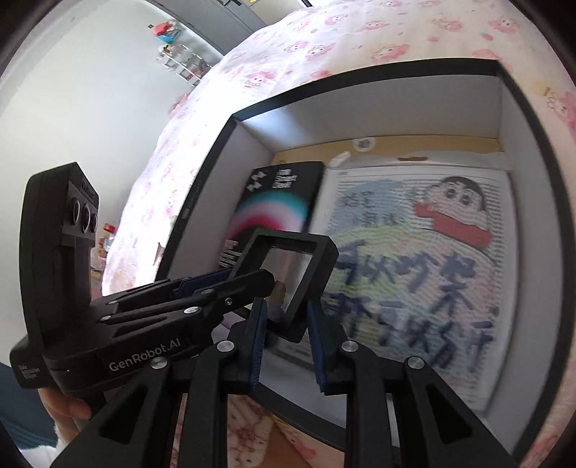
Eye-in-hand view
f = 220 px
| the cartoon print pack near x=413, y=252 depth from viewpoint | 5.2 in |
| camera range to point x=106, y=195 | 64.5 in |
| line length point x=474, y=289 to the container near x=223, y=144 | 11.0 in |
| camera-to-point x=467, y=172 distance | 4.7 in |
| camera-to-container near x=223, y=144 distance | 9.4 in |
